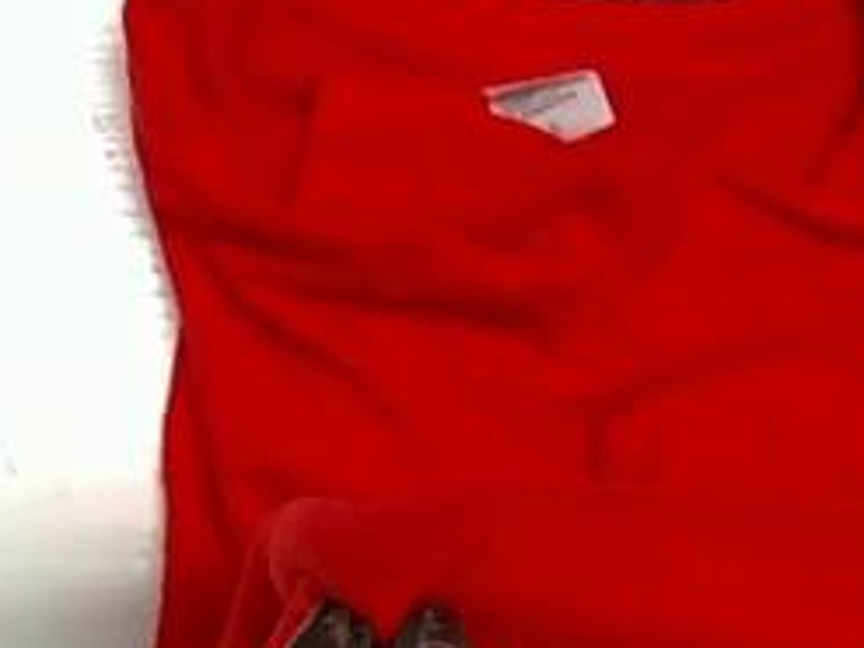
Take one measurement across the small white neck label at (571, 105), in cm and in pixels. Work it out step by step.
Real size ~ 2.6 cm
Endpoints: (507, 119), (610, 98)
Size in the image = sqrt((610 - 507)**2 + (119 - 98)**2) = 105 px
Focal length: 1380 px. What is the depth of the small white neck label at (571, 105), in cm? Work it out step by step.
Distance = focal length * real size / size in the image = 1380 * 2.6 / 105 = 34.2 cm
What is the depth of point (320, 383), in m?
0.308
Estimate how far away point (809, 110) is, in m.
0.342
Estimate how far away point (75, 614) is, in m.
0.304
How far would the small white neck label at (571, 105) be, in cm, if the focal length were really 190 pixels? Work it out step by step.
Distance = focal length * real size / size in the image = 190 * 2.6 / 105 = 4.7 cm
